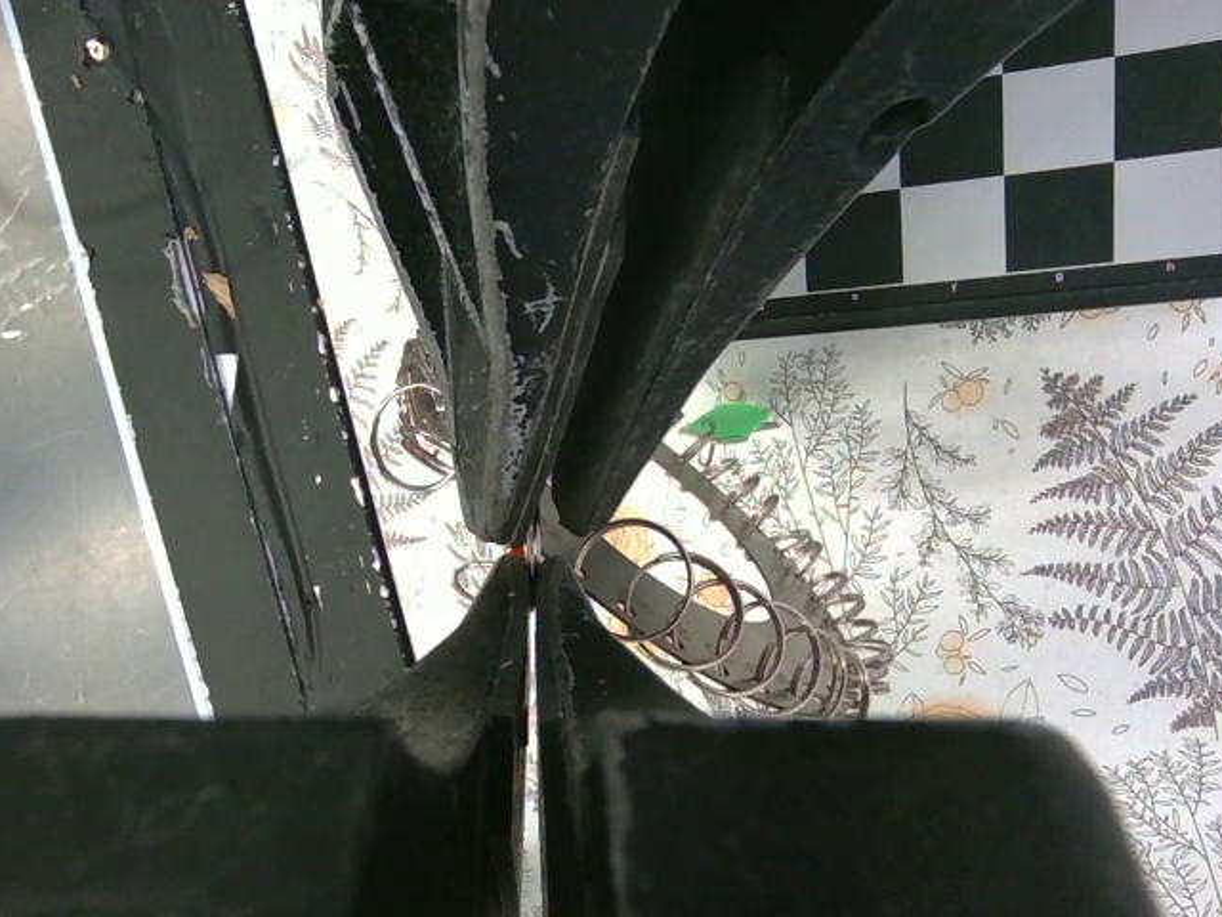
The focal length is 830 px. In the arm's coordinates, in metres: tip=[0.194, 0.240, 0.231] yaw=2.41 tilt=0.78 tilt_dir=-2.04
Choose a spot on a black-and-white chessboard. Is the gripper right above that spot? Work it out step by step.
Black-and-white chessboard: pixel (1085, 195)
Going straight down, the gripper lands at: (666, 443)
Error right in the image ≈ 0.151 m
Error up in the image ≈ 0.095 m
Image right, in the arm's axes = (cos(yaw), sin(yaw)) = (cos(2.41), sin(2.41)) = (-0.744, 0.668)
Image up, in the arm's axes = (-sin(yaw), cos(yaw)) = (-0.668, -0.744)
Move = error right · image right + error up · image up = 0.151 · (-0.744, 0.668) + 0.095 · (-0.668, -0.744) = (-0.176, 0.030) m
Goal = tip + move = (0.194, 0.240) + (-0.176, 0.030) = (0.018, 0.270) m
Distance to move = √((-0.176)² + 0.030²) = 0.179 m
Lined up (within 0.02 m)? 0.179 ≥ 0.02, so no
